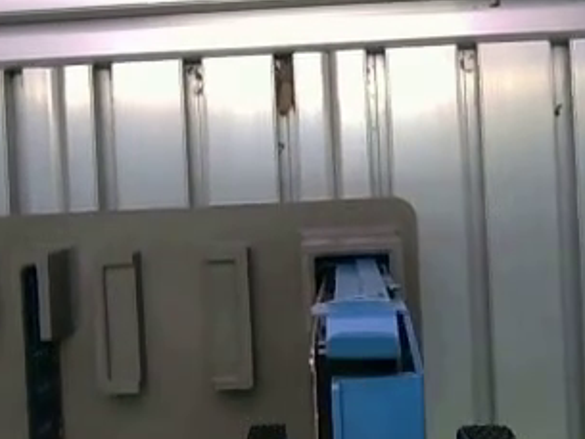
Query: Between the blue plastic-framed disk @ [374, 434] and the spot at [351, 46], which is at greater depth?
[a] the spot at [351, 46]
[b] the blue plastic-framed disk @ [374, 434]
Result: a
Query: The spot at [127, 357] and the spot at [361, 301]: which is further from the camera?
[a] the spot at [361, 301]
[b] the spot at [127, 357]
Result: b
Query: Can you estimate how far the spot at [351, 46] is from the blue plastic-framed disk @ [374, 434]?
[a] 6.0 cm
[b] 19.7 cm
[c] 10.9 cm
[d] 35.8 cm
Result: b
